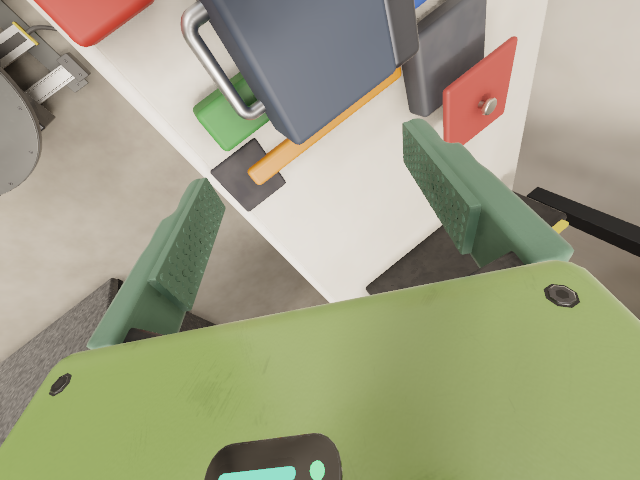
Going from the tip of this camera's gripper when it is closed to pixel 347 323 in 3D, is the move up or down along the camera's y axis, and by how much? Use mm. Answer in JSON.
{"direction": "down", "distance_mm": 53}

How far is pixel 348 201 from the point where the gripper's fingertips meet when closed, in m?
0.448

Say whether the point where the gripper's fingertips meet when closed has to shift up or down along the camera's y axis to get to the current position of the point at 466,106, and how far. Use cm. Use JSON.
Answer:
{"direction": "up", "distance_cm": 19.2}

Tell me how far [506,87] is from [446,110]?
14.6 centimetres

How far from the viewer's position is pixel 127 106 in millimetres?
1000

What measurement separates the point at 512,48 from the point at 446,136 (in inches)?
6.10

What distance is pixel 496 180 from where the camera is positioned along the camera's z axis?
3.18 inches

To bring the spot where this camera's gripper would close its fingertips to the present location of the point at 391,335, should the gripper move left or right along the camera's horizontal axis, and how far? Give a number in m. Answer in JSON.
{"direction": "right", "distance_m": 0.020}

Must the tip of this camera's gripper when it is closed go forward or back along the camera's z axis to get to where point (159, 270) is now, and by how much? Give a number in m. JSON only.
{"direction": "back", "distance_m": 0.048}

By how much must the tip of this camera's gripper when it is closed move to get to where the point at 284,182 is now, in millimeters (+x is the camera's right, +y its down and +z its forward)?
(-56, -66, 330)

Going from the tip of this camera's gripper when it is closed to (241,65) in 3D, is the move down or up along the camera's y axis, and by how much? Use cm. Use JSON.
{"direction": "up", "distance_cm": 14.8}

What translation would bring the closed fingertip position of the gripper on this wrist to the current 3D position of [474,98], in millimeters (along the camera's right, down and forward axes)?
(273, -205, 305)

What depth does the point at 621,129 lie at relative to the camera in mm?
925

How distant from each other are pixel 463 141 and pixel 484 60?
0.435 ft

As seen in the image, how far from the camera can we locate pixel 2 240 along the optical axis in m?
1.047

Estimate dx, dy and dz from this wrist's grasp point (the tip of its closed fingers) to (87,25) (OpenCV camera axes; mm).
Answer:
(-199, -152, 90)

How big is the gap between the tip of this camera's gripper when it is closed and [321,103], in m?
0.198

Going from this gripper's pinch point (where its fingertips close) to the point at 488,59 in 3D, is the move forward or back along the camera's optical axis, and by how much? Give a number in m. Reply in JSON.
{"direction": "forward", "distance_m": 0.270}

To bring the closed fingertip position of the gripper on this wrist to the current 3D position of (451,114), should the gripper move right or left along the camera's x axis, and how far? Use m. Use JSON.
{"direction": "right", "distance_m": 0.231}

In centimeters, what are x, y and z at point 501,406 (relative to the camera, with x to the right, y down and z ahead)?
(2.3, 2.1, 3.3)
